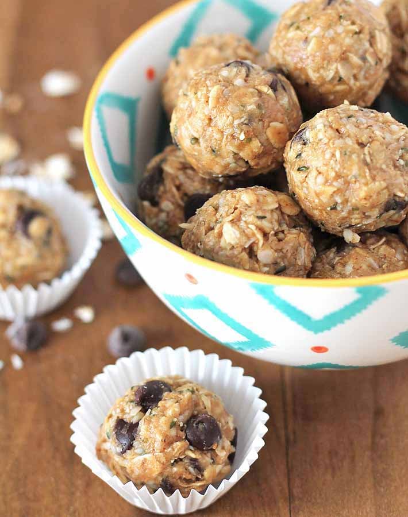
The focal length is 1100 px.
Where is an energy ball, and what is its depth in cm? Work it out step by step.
Pixel: (168, 436)
Endpoints: (99, 433), (235, 439)
Apparent size = sqrt((235 - 99)^2 + (439 - 433)^2) = 136 px
Real size ≈ 3.3 cm
Depth = focal length * real size / apparent size = 1100 * 3.3 / 136 = 26.7 cm
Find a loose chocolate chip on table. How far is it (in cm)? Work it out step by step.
Pixel: (27, 335)
Endpoints: (7, 336), (47, 334)
Apparent size = sqrt((47 - 7)^2 + (336 - 334)^2) = 40 px
Real size ≈ 1.2 cm
Depth = focal length * real size / apparent size = 1100 * 1.2 / 40 = 33.0 cm
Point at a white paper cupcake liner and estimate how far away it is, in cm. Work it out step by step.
Pixel: (189, 369)
Endpoints: (70, 426), (265, 414)
Apparent size = sqrt((265 - 70)^2 + (426 - 414)^2) = 195 px
Real size ≈ 5.1 cm
Depth = focal length * real size / apparent size = 1100 * 5.1 / 195 = 28.8 cm
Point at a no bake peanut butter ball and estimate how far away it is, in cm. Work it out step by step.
Pixel: (235, 120)
Endpoints: (173, 139), (296, 99)
Apparent size = sqrt((296 - 173)^2 + (139 - 99)^2) = 129 px
Real size ≈ 3.2 cm
Depth = focal length * real size / apparent size = 1100 * 3.2 / 129 = 27.3 cm
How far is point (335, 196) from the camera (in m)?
0.253
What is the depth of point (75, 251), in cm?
34.8
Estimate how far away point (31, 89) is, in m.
0.407
